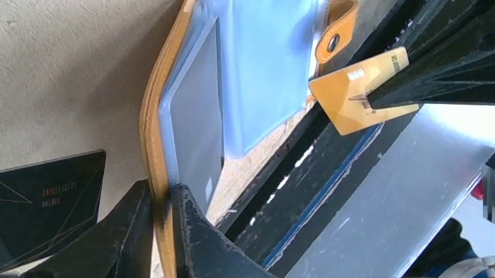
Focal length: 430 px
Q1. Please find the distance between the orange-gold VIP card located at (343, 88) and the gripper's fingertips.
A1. 6 inches

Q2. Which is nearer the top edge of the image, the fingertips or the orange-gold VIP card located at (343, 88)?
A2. the orange-gold VIP card located at (343, 88)

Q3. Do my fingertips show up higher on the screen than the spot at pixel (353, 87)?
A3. no

